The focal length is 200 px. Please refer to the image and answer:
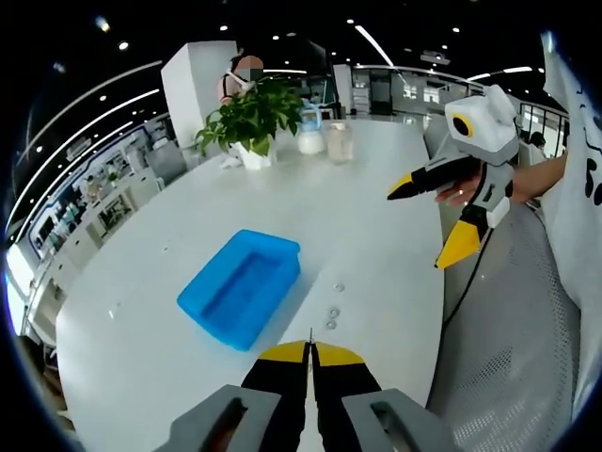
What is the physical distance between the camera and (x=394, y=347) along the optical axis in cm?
20.5

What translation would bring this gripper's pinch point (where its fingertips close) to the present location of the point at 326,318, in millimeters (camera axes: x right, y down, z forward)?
(18, 43, 135)

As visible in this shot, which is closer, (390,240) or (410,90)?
(390,240)

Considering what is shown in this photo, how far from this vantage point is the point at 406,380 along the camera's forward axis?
0.554ft

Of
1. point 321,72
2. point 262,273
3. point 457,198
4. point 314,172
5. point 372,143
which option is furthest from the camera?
point 321,72

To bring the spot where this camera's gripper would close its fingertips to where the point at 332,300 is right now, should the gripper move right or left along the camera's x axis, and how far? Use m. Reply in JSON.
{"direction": "right", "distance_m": 0.027}

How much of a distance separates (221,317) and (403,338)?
0.851ft

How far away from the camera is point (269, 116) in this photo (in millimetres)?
537

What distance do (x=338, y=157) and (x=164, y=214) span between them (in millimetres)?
654

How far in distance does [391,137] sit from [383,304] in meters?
0.930

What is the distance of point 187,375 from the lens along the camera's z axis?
0.197 meters

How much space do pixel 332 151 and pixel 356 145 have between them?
0.254 m

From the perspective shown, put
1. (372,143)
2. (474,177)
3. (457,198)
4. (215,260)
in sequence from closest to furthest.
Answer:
1. (474,177)
2. (457,198)
3. (215,260)
4. (372,143)

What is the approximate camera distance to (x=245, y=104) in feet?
1.605

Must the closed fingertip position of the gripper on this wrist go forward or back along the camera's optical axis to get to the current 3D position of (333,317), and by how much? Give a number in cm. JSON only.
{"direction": "forward", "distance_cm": 13.5}

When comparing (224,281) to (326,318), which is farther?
(224,281)

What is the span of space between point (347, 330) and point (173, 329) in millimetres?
284

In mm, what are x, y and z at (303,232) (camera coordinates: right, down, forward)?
(-14, -21, 389)

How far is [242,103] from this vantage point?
501mm

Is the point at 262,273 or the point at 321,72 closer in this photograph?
the point at 262,273

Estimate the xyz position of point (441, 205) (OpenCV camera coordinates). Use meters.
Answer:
(0.318, -0.090, 0.400)

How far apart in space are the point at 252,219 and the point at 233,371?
1.091 ft

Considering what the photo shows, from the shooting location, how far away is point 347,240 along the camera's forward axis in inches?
13.93

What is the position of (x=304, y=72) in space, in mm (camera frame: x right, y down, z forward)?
(-166, -4465, 3753)

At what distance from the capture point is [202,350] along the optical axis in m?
0.228

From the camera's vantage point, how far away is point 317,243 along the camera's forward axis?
361mm

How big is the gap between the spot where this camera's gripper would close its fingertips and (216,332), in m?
0.148
